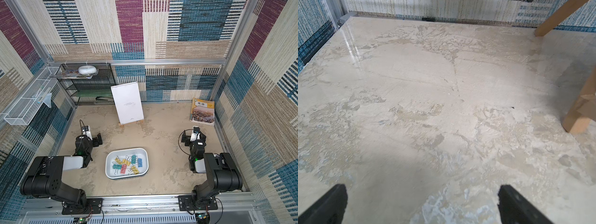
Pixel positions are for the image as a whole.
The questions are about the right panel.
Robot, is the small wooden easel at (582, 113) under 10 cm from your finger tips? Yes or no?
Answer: No.
